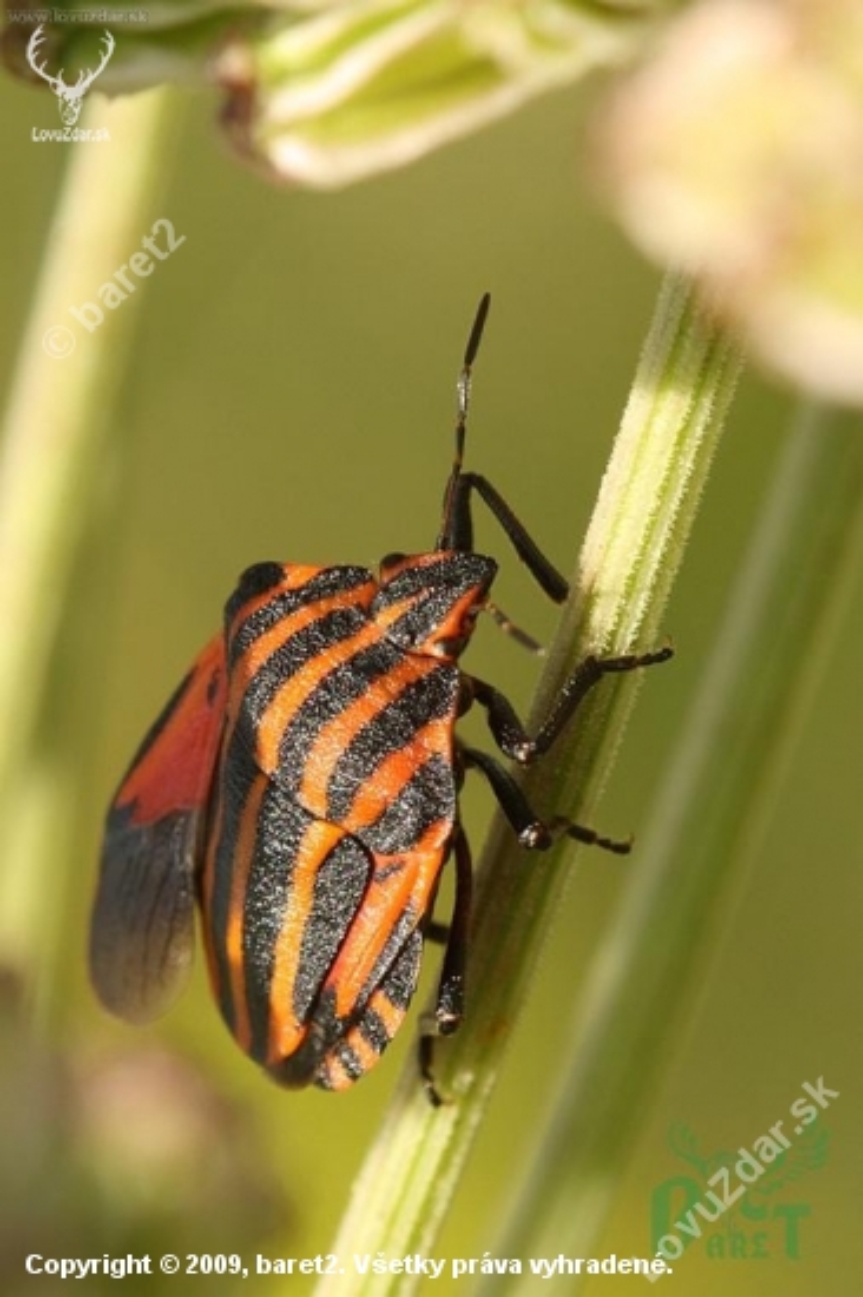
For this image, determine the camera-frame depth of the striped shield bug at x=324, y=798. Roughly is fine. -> 63 millimeters
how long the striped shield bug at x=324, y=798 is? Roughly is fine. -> 14 millimeters
